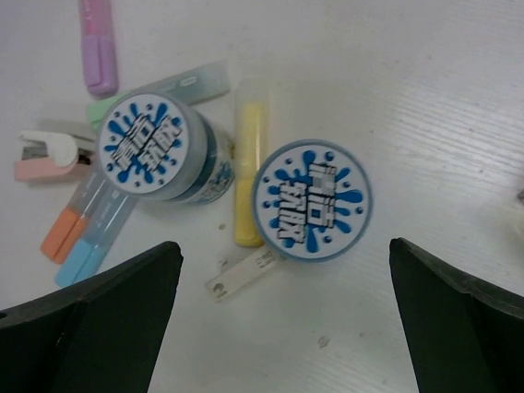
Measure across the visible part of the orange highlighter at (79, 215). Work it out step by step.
Actual span ≈ 2.2 cm
Opposite edges: (65, 206), (88, 221)
Span in the image = sqrt((88 - 65)^2 + (221 - 206)^2) = 27 px
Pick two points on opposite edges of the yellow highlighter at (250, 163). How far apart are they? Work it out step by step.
Actual span ≈ 12.1 cm
Opposite edges: (248, 245), (253, 79)
Span in the image = sqrt((253 - 248)^2 + (245 - 79)^2) = 166 px
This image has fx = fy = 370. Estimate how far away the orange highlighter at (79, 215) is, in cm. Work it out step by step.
Distance = focal length * actual span / span in the image = 370 * 2.2 / 27 = 30.1 cm
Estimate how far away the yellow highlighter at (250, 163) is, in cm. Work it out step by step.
Distance = focal length * actual span / span in the image = 370 * 12.1 / 166 = 27.0 cm
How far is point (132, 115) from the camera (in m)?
0.210
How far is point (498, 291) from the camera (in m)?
0.090
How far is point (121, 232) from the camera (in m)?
0.284
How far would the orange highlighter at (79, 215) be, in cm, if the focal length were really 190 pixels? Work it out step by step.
Distance = focal length * actual span / span in the image = 190 * 2.2 / 27 = 15.5 cm
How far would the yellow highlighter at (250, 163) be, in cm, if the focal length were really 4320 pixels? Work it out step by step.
Distance = focal length * actual span / span in the image = 4320 * 12.1 / 166 = 314.9 cm
